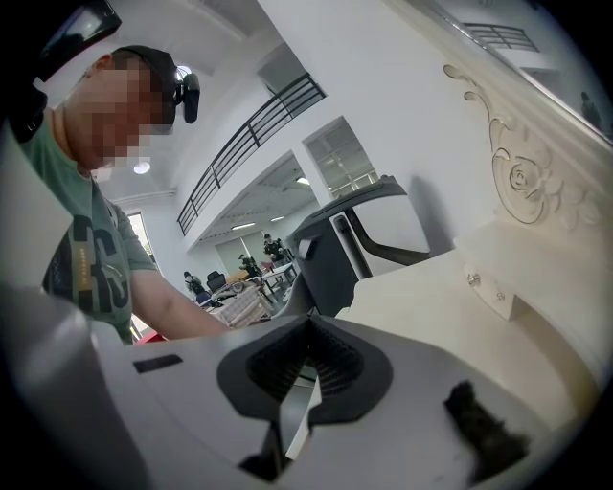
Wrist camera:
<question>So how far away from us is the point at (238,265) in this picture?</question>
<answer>approximately 544 cm</answer>
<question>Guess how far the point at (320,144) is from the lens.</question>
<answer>approximately 252 cm</answer>
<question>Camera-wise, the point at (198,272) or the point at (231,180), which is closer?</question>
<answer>the point at (231,180)</answer>
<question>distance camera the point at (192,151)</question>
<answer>approximately 317 cm</answer>
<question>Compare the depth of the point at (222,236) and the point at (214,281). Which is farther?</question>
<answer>the point at (222,236)</answer>
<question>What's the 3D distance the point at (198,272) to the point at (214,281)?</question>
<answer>approximately 196 cm</answer>
